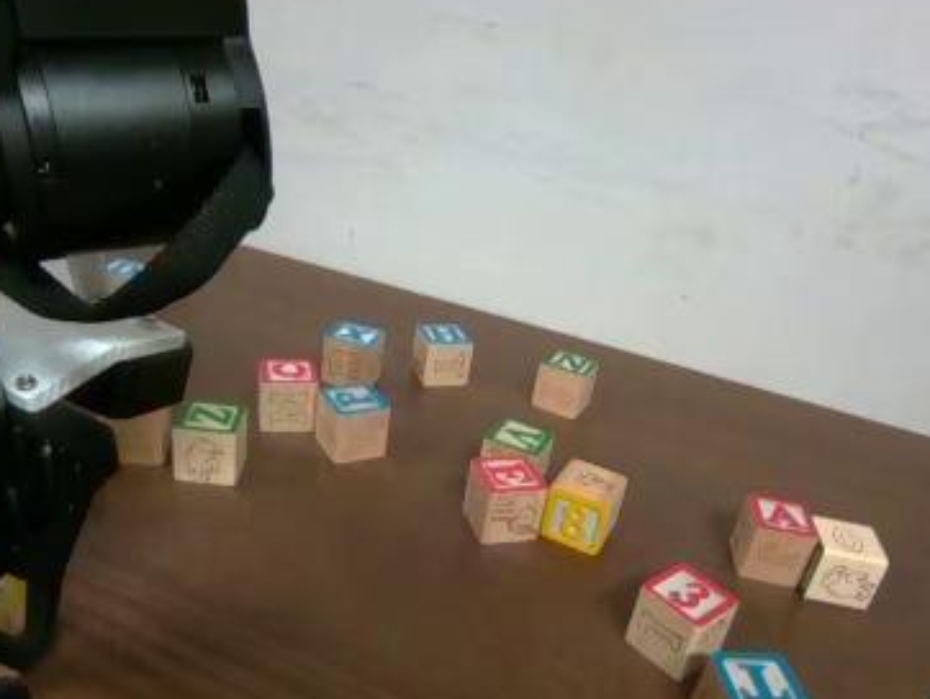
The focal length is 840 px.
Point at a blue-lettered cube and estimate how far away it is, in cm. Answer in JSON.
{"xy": [353, 415], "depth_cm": 43.4}
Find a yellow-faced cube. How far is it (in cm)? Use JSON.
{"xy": [589, 492], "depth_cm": 40.0}
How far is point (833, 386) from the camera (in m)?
0.59
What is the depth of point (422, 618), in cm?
35.4
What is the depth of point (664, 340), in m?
0.62
